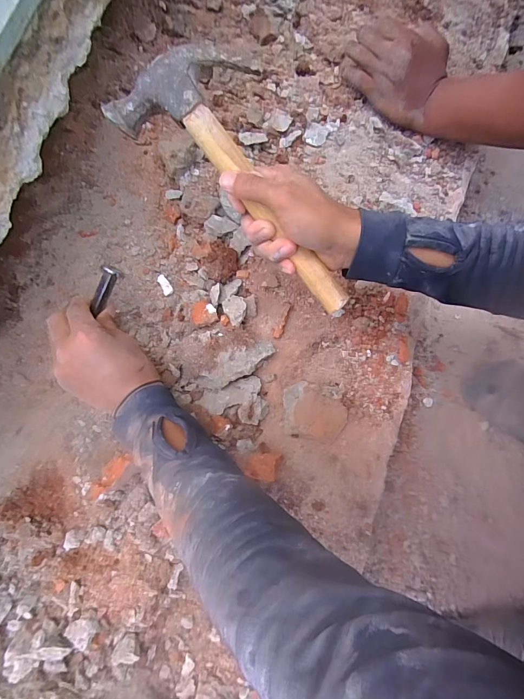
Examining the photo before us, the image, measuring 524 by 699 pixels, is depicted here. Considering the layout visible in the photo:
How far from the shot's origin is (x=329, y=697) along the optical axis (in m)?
0.143

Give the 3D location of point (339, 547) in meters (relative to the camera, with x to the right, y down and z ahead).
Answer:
(0.089, 0.224, 0.388)

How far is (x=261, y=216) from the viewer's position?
308mm

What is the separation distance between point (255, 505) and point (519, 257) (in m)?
0.291

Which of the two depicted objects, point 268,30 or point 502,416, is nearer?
point 502,416

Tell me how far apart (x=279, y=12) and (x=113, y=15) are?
22.4 cm

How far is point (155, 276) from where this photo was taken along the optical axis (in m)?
0.439

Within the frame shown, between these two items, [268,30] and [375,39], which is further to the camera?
[268,30]

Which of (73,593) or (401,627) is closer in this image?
(401,627)

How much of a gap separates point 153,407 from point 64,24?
351 mm

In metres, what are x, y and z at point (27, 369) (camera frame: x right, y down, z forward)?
(-0.260, 0.024, 0.415)

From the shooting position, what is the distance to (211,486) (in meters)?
0.249

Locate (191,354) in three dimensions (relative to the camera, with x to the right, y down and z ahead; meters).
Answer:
(-0.075, 0.006, 0.392)

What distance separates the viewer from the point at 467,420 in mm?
478

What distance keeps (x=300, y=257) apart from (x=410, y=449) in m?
0.312

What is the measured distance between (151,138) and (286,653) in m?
0.538

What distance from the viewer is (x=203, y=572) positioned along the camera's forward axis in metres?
0.208

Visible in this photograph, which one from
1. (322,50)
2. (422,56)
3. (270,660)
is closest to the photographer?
(270,660)

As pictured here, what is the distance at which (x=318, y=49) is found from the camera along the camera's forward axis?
1.656 ft

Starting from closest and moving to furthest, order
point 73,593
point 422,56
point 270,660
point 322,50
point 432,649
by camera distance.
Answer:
point 432,649
point 270,660
point 73,593
point 422,56
point 322,50

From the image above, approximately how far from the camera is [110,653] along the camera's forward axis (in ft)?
1.166

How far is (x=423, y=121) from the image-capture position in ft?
1.458

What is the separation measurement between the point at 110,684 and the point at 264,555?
0.284 m
